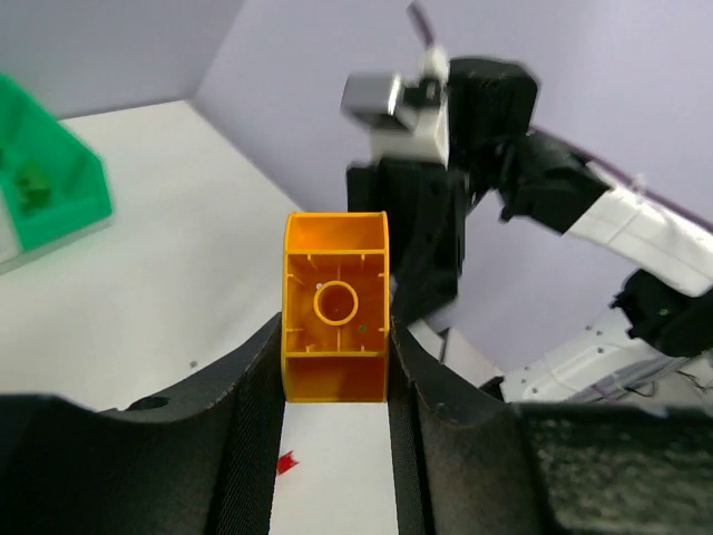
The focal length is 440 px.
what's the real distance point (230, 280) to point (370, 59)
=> Approximately 0.443 metres
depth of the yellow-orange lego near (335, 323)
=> Approximately 0.126 metres
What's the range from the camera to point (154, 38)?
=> Approximately 0.643 metres
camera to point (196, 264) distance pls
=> Approximately 0.603 metres
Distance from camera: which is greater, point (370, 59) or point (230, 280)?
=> Point (370, 59)
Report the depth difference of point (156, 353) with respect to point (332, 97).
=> Approximately -0.306 metres
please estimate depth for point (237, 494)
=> Approximately 0.080 metres
